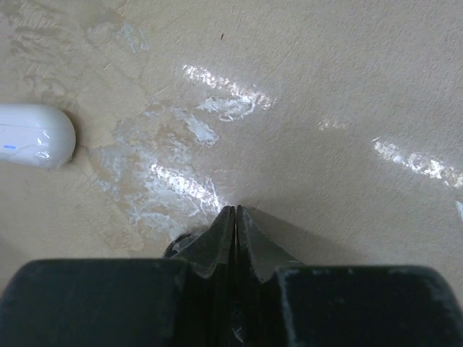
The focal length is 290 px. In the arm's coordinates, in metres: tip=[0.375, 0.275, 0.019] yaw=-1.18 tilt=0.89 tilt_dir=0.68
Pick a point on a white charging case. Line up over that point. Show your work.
White charging case: pixel (37, 134)
Going straight down, the gripper lands at: (237, 210)
Error right in the picture: about -0.115 m
Error up in the picture: about 0.043 m
Picture right, in the arm's axes = (cos(yaw), sin(yaw)) = (cos(-1.18), sin(-1.18)) = (0.381, -0.925)
Picture up, in the arm's axes = (-sin(yaw), cos(yaw)) = (0.925, 0.381)
Move = error right * picture right + error up * picture up = -0.115 * (0.381, -0.925) + 0.043 * (0.925, 0.381) = (-0.004, 0.123) m
Goal = tip + move = (0.375, 0.275) + (-0.004, 0.123) = (0.371, 0.398) m
Length of the move = sqrt((-0.004)^2 + 0.123^2) = 0.123 m
Lined up already (within 0.02 m)? 0.123 >= 0.02, so no
